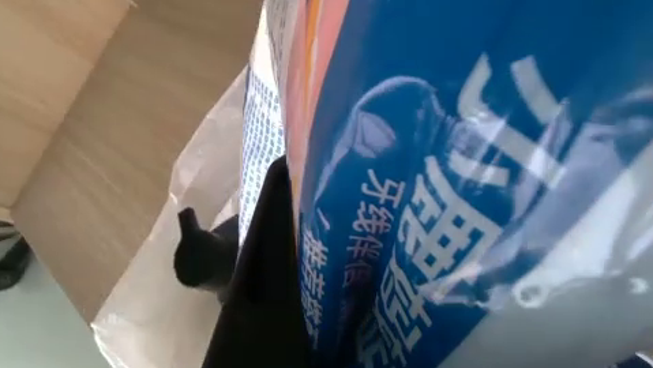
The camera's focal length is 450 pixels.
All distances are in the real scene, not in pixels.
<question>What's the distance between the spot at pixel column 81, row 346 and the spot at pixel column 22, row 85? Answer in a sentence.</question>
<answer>I get 48.9 inches.</answer>
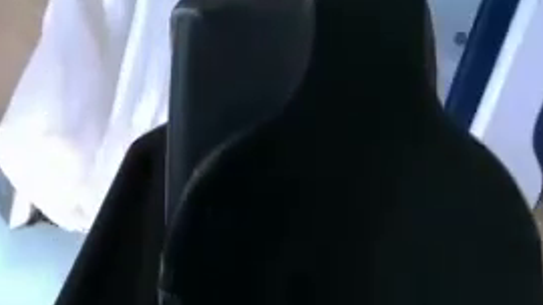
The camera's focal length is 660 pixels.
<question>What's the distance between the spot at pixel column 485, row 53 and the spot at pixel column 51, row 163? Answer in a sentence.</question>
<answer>I get 10.2 inches.</answer>
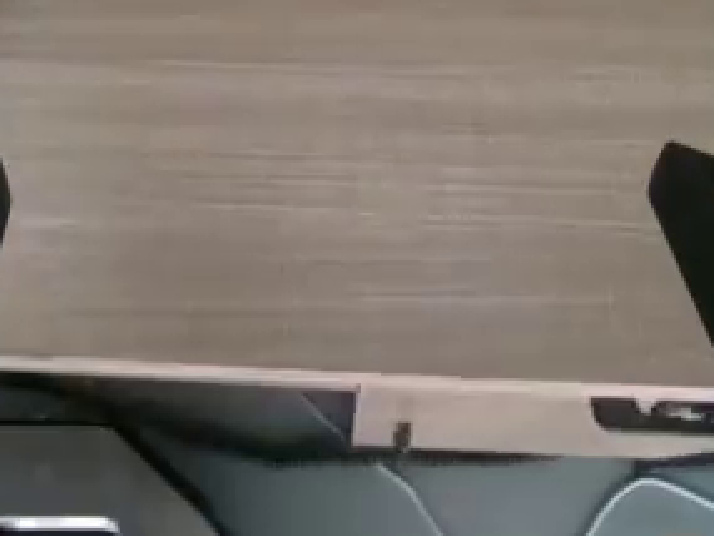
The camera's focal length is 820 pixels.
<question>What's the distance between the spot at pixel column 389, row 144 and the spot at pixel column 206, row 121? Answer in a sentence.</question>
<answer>I get 3.3 inches.</answer>
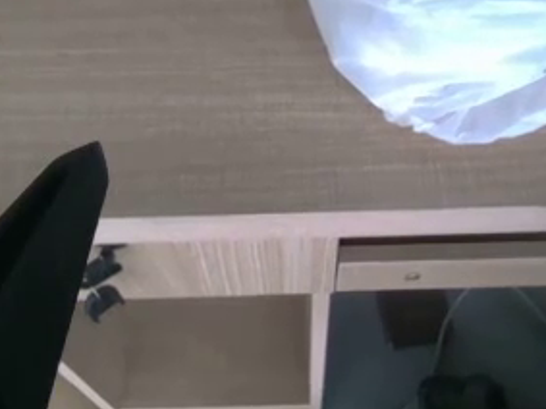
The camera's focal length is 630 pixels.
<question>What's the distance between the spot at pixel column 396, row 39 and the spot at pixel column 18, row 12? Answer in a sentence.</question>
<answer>I get 10.3 inches.</answer>
